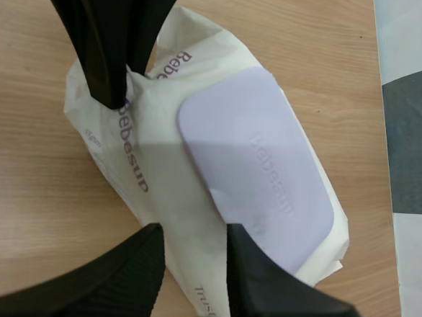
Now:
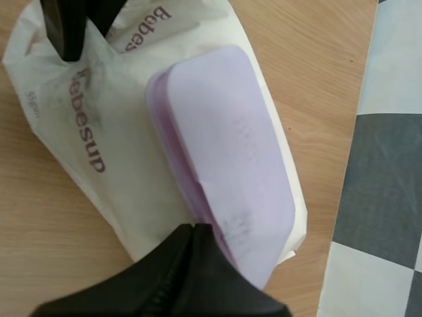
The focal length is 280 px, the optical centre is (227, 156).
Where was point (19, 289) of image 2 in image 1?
hidden
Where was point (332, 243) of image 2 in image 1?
[394, 215]
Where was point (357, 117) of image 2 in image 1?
[382, 86]
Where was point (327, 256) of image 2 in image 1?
[392, 228]
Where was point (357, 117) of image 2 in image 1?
[383, 87]
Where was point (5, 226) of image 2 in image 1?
[99, 239]
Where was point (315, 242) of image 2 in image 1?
[375, 216]
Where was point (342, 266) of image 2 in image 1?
[411, 235]
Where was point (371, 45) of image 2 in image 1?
[377, 17]
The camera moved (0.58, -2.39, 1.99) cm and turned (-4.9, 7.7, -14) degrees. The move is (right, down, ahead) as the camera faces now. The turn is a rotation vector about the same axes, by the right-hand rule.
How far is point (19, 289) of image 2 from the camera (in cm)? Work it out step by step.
In image 1: hidden, so can't triangulate
Depth by eye ~ 15.8 cm
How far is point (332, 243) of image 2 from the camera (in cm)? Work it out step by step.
In image 1: (394, 215)
Lens distortion: small
With the camera's turn undone = (394, 215) rotated by (4.9, -7.7, 14) degrees = (330, 219)
Parallax in y = 219 - 243 = -24 px
Pixels from centre = 219 - 156 = 63 px
Depth = (focal length * move down - pixels from centre * move ahead) / parallax = (280 * (-2.39) - 63 * 1.99) / (-24) = (-669.2 - 125.37) / (-24) = -794.57 / (-24) = 33.1 cm
